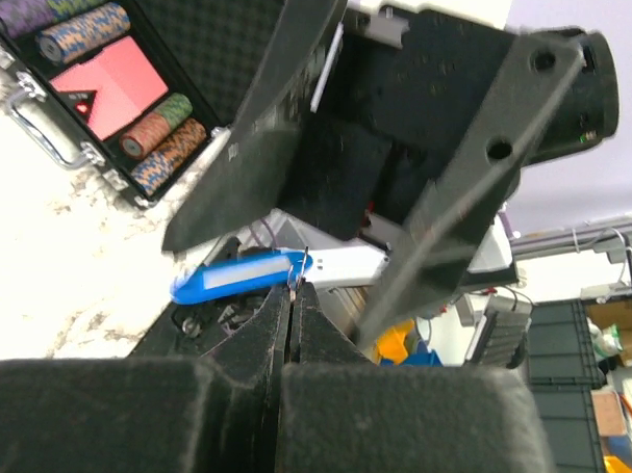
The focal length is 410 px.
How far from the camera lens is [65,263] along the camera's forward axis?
1.607ft

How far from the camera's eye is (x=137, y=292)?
1.848 ft

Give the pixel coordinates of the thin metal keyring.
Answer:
[303, 264]

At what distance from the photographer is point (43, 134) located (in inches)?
19.27

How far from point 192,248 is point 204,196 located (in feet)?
0.059

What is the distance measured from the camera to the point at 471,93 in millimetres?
151

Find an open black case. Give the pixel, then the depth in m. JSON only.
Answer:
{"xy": [202, 26], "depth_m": 0.632}

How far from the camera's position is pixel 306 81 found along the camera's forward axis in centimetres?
15.3

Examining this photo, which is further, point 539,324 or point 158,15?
point 539,324

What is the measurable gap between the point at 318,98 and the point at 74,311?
453 millimetres

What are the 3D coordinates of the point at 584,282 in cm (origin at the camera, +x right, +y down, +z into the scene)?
(175.7, 30.0, 265.1)

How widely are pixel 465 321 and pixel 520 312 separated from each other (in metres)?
0.117

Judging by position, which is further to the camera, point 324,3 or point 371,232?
point 371,232

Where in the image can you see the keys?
(237,274)

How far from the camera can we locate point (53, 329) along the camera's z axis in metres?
0.465

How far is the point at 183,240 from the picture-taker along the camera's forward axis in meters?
0.125

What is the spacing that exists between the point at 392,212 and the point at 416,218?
65 millimetres

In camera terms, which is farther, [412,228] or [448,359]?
[448,359]

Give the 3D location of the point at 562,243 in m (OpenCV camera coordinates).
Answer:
(0.440, 0.013, 0.725)

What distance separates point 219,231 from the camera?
14.2 cm
